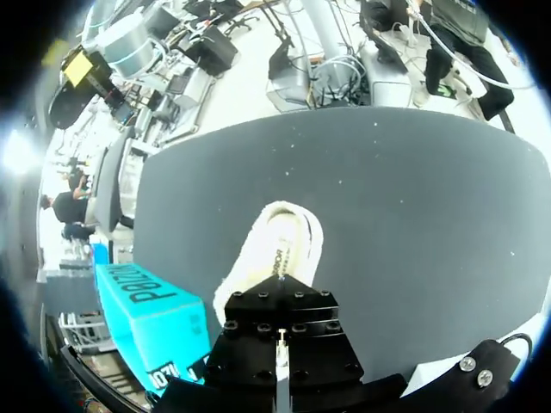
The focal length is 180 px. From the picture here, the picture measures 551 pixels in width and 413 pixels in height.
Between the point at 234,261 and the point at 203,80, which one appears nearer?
the point at 234,261

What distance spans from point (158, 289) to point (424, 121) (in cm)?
55.3

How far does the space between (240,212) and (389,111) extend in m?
0.275

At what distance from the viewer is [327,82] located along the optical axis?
2.583 ft

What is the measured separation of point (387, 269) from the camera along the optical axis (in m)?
0.183

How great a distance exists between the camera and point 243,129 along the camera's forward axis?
0.299m

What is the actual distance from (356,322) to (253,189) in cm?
23.9

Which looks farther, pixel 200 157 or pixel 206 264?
pixel 200 157

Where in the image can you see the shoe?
[280, 240]

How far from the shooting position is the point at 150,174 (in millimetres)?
448

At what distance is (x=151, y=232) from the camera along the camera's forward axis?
1.316ft

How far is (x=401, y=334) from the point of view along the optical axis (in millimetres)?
158

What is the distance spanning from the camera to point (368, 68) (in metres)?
0.625

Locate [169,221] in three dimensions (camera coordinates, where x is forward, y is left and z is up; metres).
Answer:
(0.365, 0.258, -0.022)

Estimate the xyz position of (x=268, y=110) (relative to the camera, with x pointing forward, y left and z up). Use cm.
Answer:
(118.2, 9.1, 74.1)

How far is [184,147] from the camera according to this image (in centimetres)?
37.5

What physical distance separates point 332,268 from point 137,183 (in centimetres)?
292.8

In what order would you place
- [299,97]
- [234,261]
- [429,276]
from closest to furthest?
[429,276], [234,261], [299,97]
